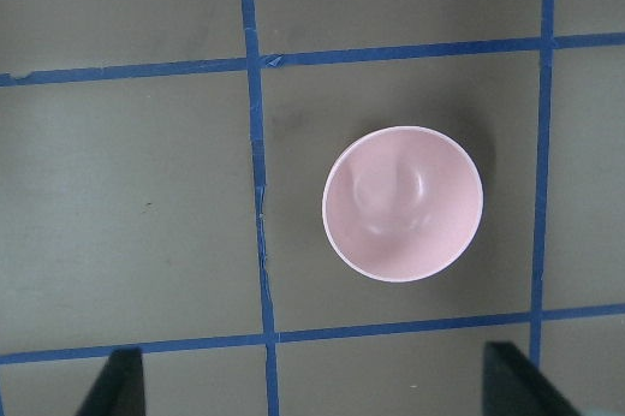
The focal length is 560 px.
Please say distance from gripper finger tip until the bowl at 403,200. approx. 32.0 centimeters
